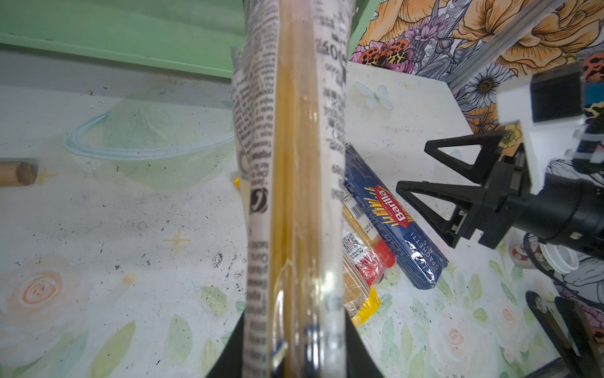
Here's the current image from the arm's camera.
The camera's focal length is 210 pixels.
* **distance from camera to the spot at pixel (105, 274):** 25.6 centimeters
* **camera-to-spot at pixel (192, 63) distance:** 26.1 centimeters
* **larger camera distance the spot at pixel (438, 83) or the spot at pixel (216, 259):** the spot at pixel (438, 83)
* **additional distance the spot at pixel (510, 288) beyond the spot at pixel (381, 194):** 6.7 centimeters
